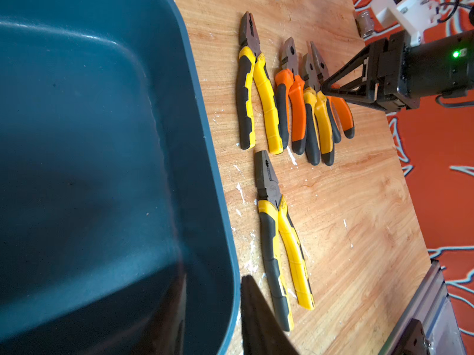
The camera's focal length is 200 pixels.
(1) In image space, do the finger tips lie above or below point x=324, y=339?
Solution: above
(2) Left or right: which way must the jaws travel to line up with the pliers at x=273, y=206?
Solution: right
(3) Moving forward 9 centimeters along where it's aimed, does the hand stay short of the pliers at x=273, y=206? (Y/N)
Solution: Y
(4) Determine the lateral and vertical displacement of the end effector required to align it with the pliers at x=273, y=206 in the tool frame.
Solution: right: 7.1 centimeters / down: 4.1 centimeters
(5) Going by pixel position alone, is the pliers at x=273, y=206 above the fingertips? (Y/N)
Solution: Y
